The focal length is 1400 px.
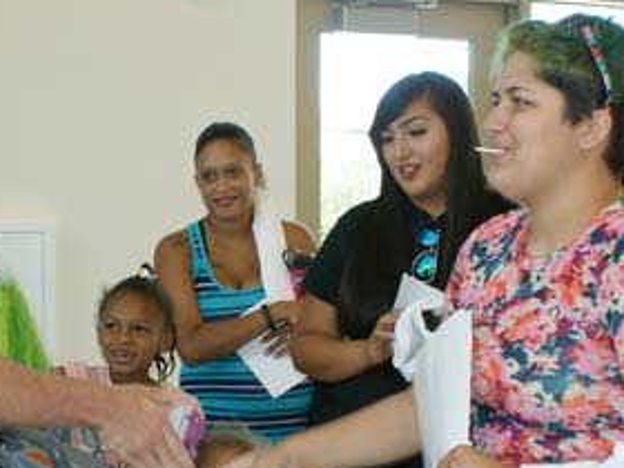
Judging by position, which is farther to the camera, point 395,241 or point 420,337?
point 395,241

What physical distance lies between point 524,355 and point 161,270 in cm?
202

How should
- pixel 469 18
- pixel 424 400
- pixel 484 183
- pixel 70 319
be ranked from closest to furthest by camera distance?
pixel 424 400, pixel 484 183, pixel 70 319, pixel 469 18

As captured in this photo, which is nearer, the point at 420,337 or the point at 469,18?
the point at 420,337

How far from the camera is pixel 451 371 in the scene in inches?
78.5

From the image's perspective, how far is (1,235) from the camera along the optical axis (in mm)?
4736

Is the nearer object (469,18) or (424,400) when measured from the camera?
(424,400)

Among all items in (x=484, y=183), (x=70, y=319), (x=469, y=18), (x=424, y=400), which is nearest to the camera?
(x=424, y=400)

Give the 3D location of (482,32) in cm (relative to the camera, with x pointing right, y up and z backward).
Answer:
(73, 86, -614)

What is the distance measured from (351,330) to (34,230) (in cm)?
202

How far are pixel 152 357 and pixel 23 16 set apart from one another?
181 cm

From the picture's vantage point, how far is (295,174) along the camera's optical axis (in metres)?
5.55

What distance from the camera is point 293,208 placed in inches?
210

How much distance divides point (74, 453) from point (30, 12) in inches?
103

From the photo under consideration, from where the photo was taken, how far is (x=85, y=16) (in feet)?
16.2

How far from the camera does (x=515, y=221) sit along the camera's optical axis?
2156mm

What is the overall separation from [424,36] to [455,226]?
10.2ft

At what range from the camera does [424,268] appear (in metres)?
3.01

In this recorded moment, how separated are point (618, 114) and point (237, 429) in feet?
4.57

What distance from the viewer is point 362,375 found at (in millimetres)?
3019

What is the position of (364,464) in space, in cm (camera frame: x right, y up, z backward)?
(9, -38, -230)

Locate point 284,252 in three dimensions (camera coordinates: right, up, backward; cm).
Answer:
(-8, -5, -383)

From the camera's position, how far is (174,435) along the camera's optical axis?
2.30 meters
